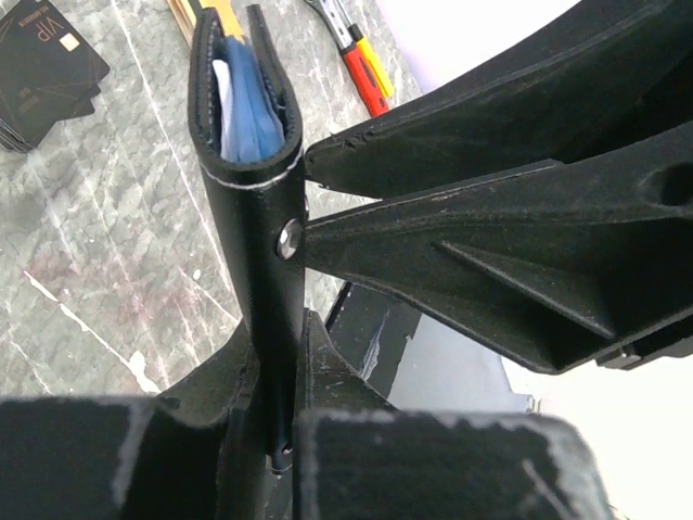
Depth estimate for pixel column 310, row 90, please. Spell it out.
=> Five hundred six millimetres
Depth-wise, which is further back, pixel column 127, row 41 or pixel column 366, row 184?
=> Pixel column 127, row 41
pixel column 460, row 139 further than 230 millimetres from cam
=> No
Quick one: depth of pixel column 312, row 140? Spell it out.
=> Four hundred ninety-four millimetres
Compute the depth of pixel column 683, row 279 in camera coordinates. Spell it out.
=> One hundred three millimetres
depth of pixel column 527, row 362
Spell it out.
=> One hundred thirty millimetres
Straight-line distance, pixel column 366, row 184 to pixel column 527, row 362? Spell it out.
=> Sixty-seven millimetres
